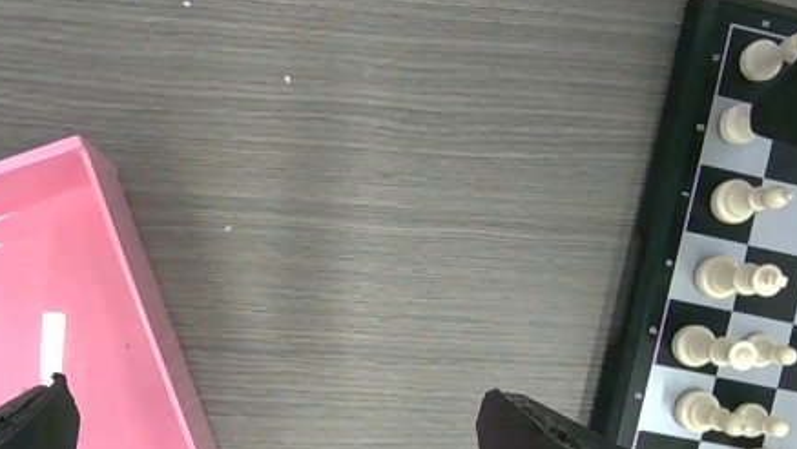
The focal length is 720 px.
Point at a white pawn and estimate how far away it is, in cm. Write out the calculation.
Position in the image: (735, 199)
Edges: (710, 201), (788, 201)
Size in the image = 788 - 710 = 78 px
Actual size: about 3.3 cm
Distance from the camera = focal length * actual size / size in the image = 720 * 3.3 / 78 = 30.5 cm
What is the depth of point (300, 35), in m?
0.325
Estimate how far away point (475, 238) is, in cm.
33.8
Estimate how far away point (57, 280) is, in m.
0.325
